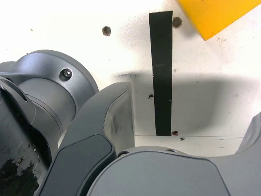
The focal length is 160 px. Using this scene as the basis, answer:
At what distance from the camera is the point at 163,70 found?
165 millimetres

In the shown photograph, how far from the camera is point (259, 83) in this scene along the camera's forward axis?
0.159m

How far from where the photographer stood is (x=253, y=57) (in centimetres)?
14.6

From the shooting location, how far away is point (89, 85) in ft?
0.580

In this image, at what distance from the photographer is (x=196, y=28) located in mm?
104

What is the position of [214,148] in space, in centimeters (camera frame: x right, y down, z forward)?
(11.7, 6.8, 21.7)

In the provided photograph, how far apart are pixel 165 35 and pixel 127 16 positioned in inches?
1.53

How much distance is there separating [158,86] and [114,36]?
0.070 m

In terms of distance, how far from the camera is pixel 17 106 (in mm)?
107

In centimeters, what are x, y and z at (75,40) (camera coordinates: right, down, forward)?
(-5.4, -5.9, 16.0)

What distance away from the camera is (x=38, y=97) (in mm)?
142

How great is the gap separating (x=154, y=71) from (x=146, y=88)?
2.1 centimetres

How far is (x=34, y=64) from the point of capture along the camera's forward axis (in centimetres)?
16.3

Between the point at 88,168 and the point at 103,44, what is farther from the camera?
the point at 103,44

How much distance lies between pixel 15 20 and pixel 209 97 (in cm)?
21.7

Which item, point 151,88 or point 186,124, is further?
point 186,124
